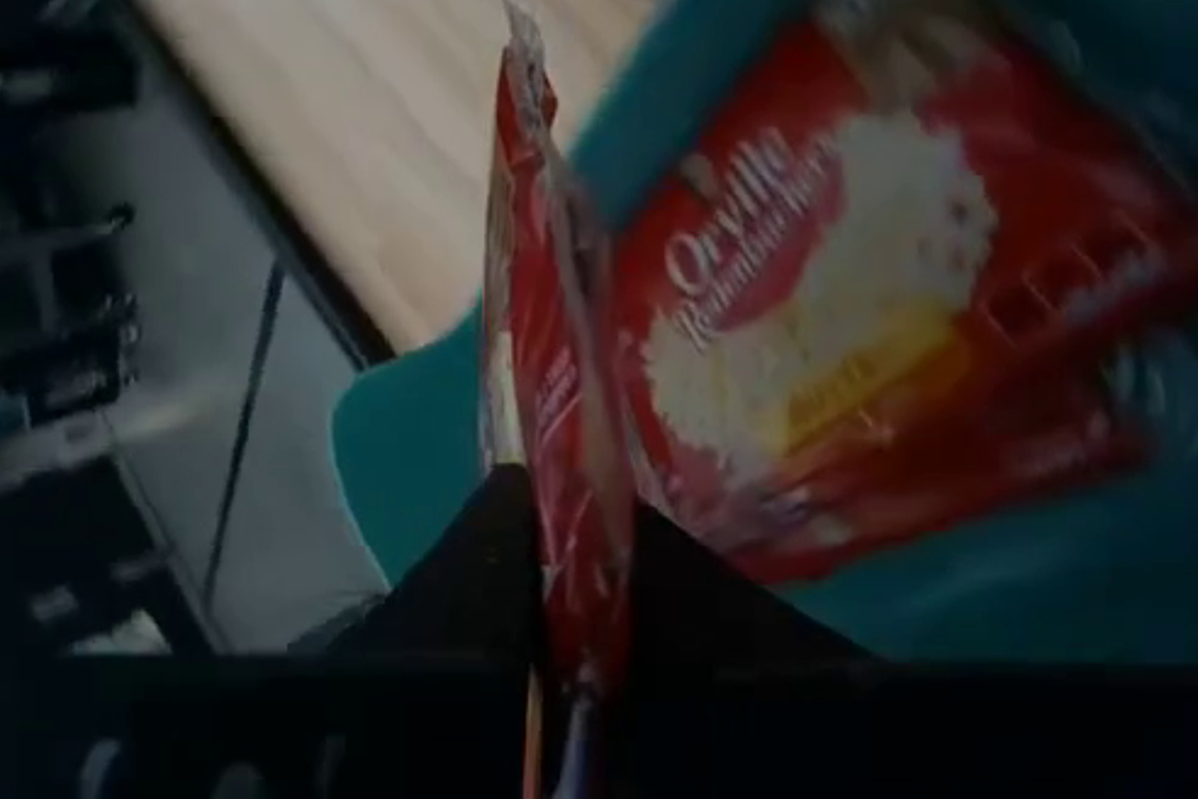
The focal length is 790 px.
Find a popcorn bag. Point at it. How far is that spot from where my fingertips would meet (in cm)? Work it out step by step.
Where the fingertips would meet: pixel (560, 505), depth ≈ 11.0 cm
Popcorn bag: pixel (911, 237), depth ≈ 17.5 cm
Ahead = object depth − fingertip depth = 17.5 − 11.0 = 6.5 cm
Right of the fingertips ≈ 8.5 cm
Down from the fingertips ≈ -4.8 cm
Total distance = √(ahead² + right² + down²) = √(6.5² + 8.5² + (-4.8)²) = 11.7 cm
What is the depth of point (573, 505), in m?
0.079
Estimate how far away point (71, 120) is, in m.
3.564
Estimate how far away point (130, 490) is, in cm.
430.2
